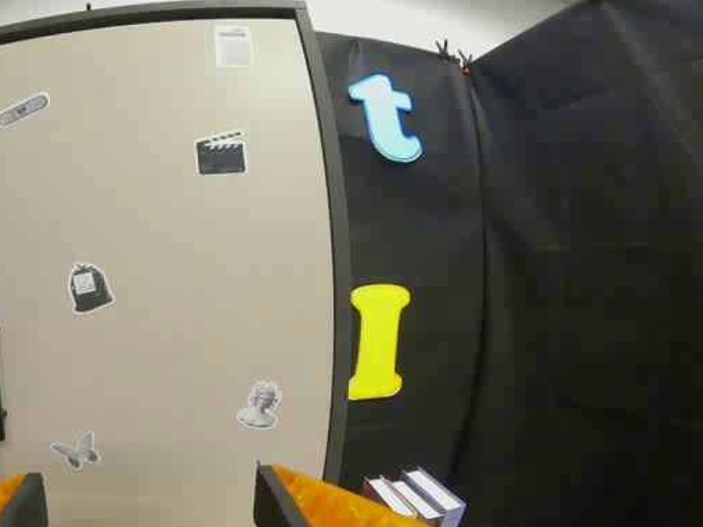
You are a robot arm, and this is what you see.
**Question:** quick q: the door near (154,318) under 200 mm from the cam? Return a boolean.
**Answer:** false

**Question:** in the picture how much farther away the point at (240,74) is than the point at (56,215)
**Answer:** about 71 mm

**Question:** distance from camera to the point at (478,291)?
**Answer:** about 1163 mm

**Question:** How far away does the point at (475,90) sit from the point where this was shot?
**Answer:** about 1223 mm

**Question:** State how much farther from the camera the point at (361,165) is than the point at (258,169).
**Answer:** about 699 mm

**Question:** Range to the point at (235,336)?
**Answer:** about 350 mm

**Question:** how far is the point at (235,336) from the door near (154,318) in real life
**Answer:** about 69 mm

